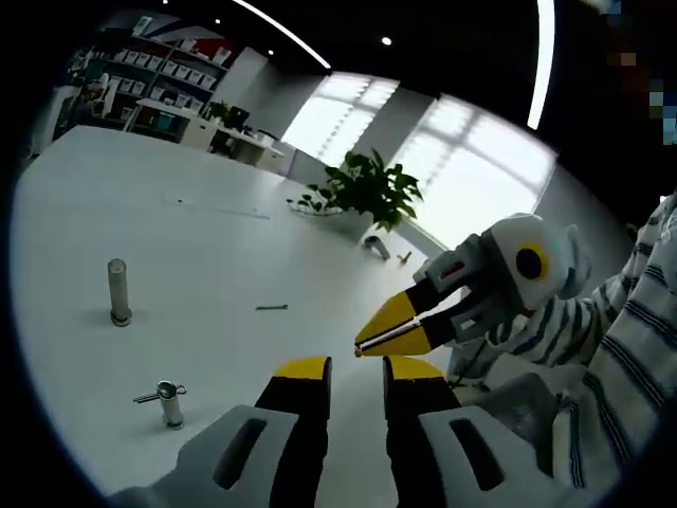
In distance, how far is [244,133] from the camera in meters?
2.786

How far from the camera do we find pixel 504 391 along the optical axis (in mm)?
223

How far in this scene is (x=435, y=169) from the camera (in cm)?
231.1

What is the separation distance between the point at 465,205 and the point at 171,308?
8.250 feet

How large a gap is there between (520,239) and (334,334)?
0.274 m

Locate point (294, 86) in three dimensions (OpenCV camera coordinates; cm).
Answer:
(-123.5, -364.6, 355.7)

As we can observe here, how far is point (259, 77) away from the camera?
136.61 inches

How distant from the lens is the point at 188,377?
0.136 meters

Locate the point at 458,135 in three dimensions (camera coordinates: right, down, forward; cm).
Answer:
(123.9, -145.5, 214.0)

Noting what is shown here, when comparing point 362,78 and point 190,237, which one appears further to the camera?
point 362,78

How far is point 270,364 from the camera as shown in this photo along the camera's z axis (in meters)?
0.210

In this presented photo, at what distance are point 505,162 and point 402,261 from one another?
6.565 feet

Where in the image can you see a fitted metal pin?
(170, 402)

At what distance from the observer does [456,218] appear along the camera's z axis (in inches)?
87.16

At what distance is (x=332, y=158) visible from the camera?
3070mm

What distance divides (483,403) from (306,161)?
4.771 ft

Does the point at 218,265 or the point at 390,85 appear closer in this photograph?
the point at 218,265
